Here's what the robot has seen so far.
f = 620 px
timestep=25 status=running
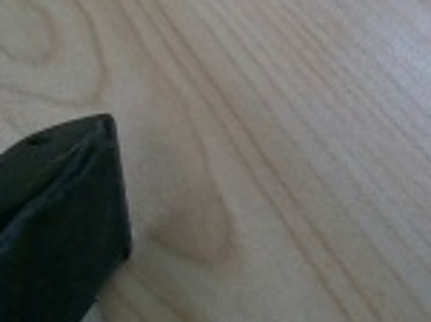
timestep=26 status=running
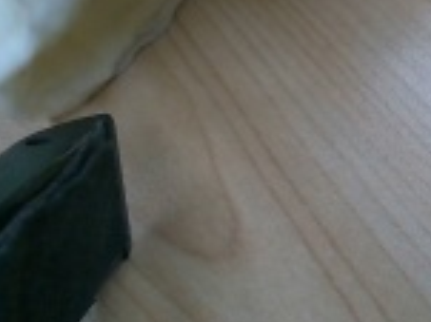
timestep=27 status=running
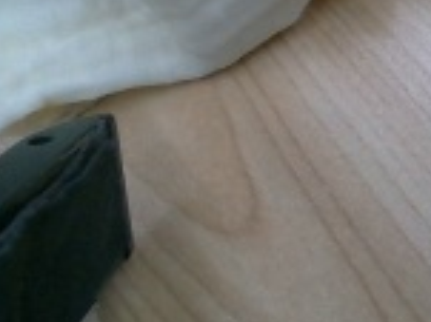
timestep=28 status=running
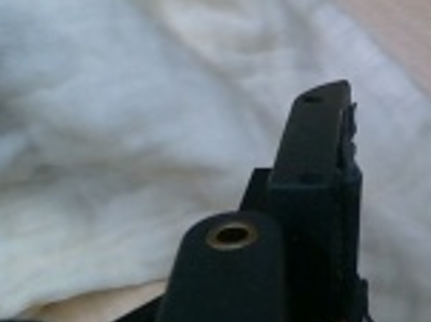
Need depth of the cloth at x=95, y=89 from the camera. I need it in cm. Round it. 17 cm
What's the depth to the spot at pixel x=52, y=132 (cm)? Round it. 17 cm
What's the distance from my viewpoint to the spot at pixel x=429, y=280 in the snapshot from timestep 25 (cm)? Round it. 9 cm
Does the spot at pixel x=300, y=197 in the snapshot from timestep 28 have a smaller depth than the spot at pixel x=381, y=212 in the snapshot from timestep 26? Yes
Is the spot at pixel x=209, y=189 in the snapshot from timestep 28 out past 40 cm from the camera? No
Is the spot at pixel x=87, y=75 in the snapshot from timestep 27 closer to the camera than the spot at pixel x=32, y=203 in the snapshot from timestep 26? No
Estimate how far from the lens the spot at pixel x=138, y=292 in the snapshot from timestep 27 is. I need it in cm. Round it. 10 cm
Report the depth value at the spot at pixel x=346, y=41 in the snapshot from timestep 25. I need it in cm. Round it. 11 cm
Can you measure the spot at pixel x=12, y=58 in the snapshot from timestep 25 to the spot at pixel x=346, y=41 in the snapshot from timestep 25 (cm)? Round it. 6 cm
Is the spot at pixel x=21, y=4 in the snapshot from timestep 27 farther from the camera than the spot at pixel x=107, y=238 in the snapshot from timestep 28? No
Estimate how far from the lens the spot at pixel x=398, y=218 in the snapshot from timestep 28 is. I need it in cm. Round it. 16 cm
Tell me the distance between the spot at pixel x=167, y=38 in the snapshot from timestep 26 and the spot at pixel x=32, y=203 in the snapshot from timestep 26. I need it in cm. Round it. 5 cm
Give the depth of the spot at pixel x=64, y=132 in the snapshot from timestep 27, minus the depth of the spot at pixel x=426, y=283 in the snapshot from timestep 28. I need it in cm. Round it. -7 cm
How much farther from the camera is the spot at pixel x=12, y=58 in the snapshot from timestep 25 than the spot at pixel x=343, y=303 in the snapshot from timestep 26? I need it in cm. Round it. 3 cm
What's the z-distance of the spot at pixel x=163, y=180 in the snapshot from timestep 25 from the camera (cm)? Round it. 11 cm
